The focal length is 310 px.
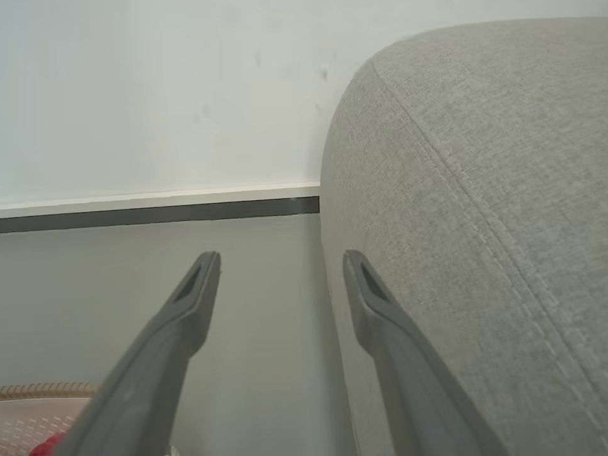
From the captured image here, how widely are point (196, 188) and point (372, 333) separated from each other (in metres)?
0.539

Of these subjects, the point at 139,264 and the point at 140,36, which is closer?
the point at 140,36

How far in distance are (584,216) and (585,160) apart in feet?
0.096

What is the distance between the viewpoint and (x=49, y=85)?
0.437 m

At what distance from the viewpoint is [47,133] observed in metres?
0.485

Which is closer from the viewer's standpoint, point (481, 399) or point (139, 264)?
point (481, 399)

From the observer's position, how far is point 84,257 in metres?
0.559

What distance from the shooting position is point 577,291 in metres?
0.096

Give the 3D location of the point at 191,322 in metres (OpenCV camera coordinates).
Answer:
(-0.030, 0.026, 0.081)

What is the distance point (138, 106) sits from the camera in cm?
46.4

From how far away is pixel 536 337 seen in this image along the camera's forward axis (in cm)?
9.6

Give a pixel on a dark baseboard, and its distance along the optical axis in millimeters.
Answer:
[102,218], 600 millimeters

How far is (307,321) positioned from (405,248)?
32.0 centimetres

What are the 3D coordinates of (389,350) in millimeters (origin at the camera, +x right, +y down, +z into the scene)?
(20, 28, 69)

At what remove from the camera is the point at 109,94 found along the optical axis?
449 millimetres

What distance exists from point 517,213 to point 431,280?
1.68 inches

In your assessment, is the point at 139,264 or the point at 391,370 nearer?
the point at 391,370

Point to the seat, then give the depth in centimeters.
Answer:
(520, 190), 12.6 centimeters

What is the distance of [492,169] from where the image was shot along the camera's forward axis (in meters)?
0.140
